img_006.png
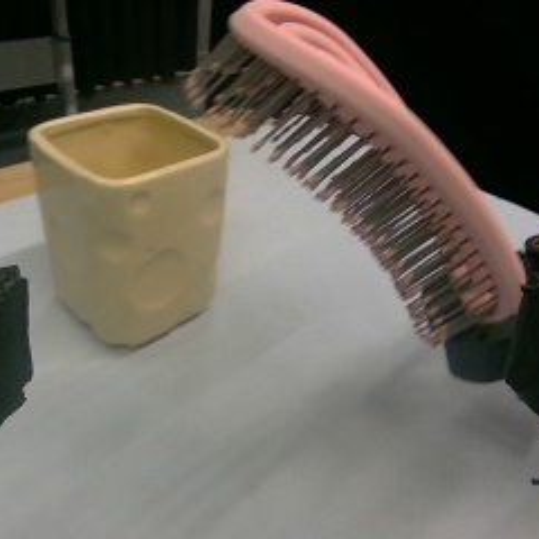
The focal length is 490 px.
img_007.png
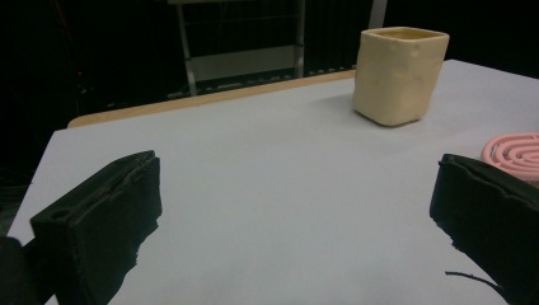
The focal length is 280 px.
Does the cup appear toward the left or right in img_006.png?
left

